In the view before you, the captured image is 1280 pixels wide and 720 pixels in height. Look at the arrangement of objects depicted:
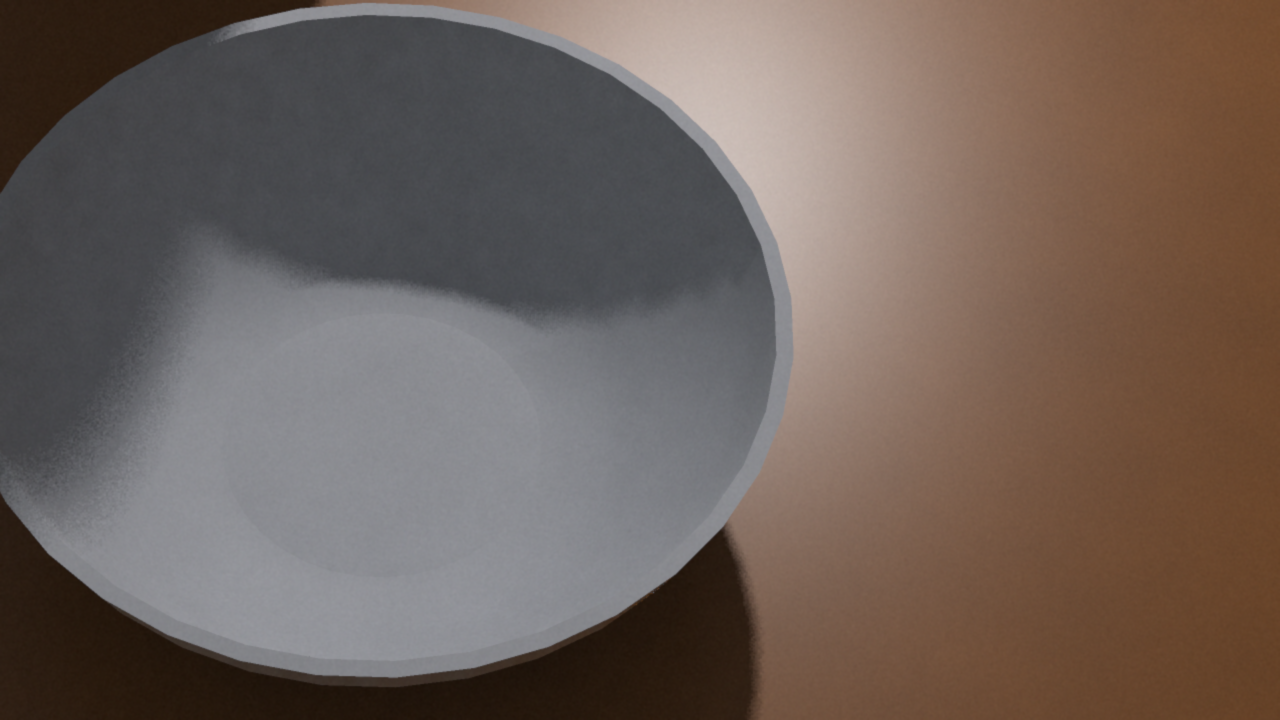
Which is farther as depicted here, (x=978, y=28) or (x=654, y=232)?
(x=978, y=28)

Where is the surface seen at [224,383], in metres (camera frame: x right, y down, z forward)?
(-0.077, 0.004, 0.537)

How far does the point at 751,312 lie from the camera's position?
1.688 feet

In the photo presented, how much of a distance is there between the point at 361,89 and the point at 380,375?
0.054 metres

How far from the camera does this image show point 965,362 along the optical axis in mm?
556

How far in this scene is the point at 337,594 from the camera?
1.682ft

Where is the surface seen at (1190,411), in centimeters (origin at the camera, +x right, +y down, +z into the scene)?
(10.5, 1.0, 55.3)

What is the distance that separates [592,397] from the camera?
539 mm

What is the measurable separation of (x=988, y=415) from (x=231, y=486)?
0.143 m

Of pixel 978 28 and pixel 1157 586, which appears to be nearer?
pixel 1157 586

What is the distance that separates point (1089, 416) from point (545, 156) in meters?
0.114

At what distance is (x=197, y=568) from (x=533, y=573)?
0.194ft

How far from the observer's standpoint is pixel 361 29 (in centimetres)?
54.1

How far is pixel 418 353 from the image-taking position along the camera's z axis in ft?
1.786

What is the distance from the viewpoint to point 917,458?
0.543 m

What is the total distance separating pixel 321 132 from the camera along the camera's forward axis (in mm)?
549

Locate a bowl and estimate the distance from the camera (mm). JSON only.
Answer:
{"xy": [382, 343], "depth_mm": 545}
